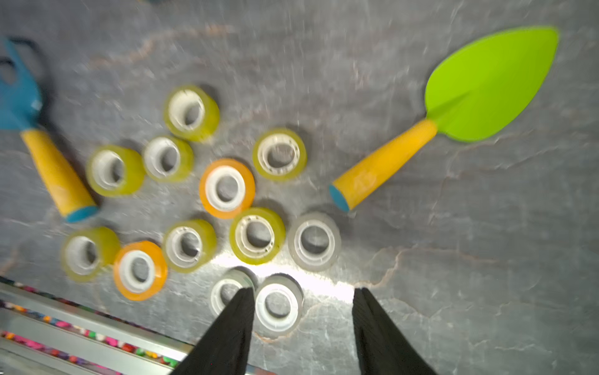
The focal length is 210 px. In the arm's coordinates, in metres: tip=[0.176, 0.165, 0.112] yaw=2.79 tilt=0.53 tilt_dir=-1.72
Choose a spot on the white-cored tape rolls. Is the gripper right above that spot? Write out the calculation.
White-cored tape rolls: pixel (280, 230)
Going straight down, the gripper lands at: (314, 247)
Error right in the picture ≈ -0.032 m
Error up in the picture ≈ 0.015 m
Picture right, in the arm's axes = (cos(yaw), sin(yaw)) = (cos(2.79), sin(2.79)) = (-0.939, 0.344)
Picture up, in the arm's axes = (-sin(yaw), cos(yaw)) = (-0.344, -0.939)
Move = error right * picture right + error up * picture up = -0.032 * (-0.939, 0.344) + 0.015 * (-0.344, -0.939) = (0.025, -0.025) m
Target = tip + move = (0.176, 0.165) + (0.025, -0.025) = (0.201, 0.140) m
Distance to move = sqrt(0.025^2 + (-0.025)^2) = 0.035 m
Lined up (within 0.02 m)? 0.035 >= 0.02, so no
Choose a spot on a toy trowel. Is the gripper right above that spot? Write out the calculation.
Toy trowel: pixel (486, 84)
Going straight down, the gripper lands at: (314, 247)
Error right in the picture ≈ 0.148 m
Error up in the picture ≈ 0.135 m
Picture right, in the arm's axes = (cos(yaw), sin(yaw)) = (cos(2.79), sin(2.79)) = (-0.939, 0.344)
Picture up, in the arm's axes = (-sin(yaw), cos(yaw)) = (-0.344, -0.939)
Move = error right * picture right + error up * picture up = 0.148 * (-0.939, 0.344) + 0.135 * (-0.344, -0.939) = (-0.185, -0.076) m
Target = tip + move = (0.176, 0.165) + (-0.185, -0.076) = (-0.009, 0.089) m
Distance to move = sqrt((-0.185)^2 + (-0.076)^2) = 0.200 m
Lined up (within 0.02 m)? 0.200 >= 0.02, so no
